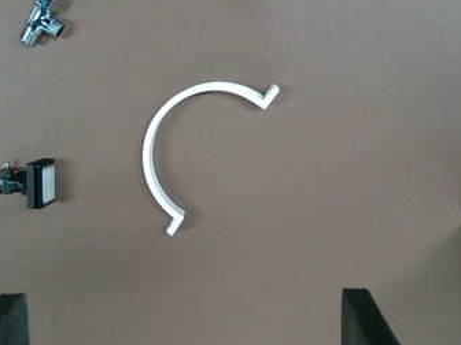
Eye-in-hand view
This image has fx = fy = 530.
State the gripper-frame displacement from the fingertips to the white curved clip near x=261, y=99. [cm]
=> It's 5.2 cm right, 3.0 cm up and 40.0 cm forward.
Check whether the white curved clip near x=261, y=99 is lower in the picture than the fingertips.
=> No.
